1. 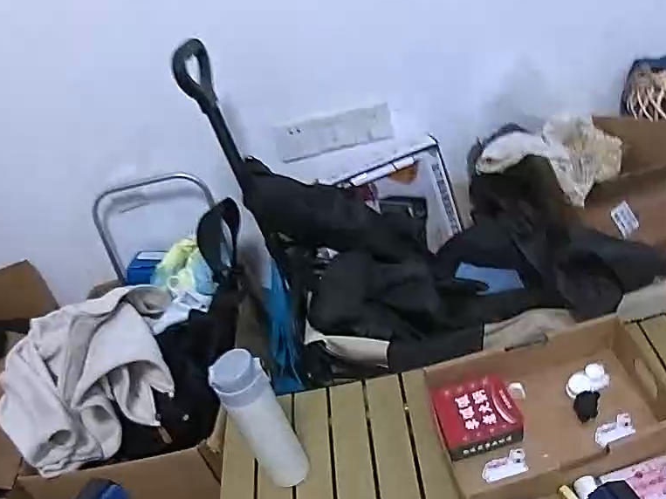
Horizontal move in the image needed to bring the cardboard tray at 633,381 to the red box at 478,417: left.
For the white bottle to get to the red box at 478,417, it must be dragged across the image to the right.
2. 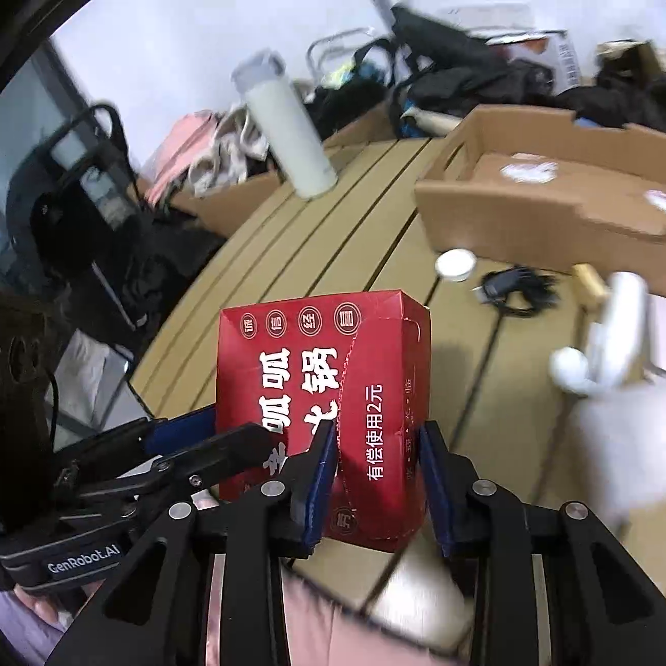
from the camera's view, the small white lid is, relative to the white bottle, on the right.
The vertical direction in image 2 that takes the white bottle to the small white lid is down.
